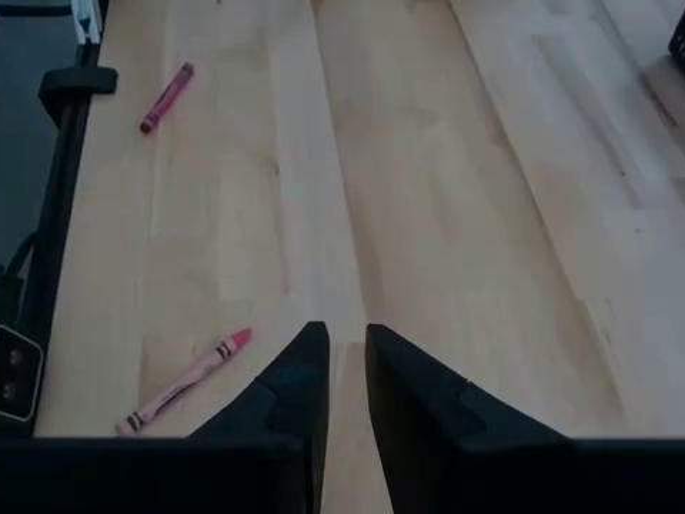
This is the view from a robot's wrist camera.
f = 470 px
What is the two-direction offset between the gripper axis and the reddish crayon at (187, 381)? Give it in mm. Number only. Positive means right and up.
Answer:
-79, -105
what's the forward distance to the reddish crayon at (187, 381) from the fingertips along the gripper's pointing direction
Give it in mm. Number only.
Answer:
132
